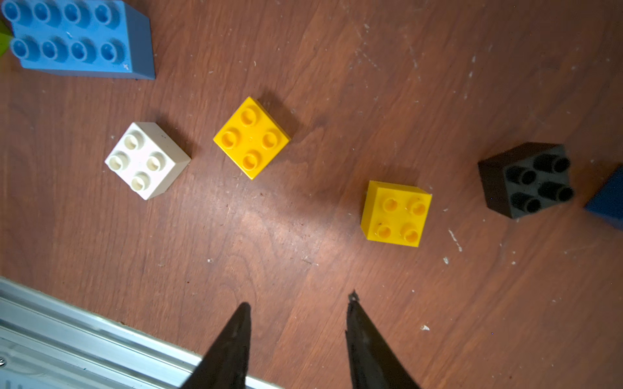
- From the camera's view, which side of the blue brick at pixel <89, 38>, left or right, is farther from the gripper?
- Left
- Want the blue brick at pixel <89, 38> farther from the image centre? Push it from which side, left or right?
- Right
